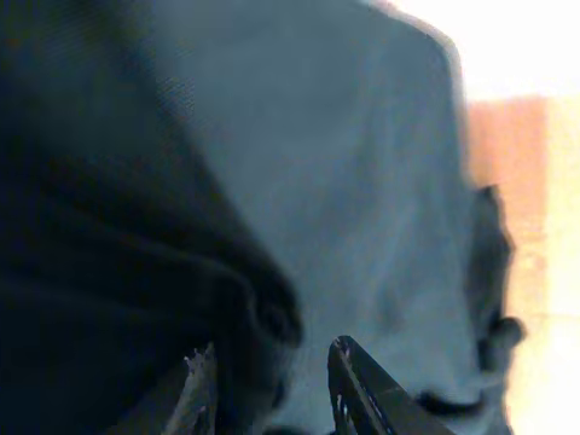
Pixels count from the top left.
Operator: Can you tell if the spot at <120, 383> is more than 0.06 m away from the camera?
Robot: Yes.
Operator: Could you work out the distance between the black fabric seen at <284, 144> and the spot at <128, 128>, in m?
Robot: 0.049 m.
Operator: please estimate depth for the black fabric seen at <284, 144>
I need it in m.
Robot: 0.120 m.
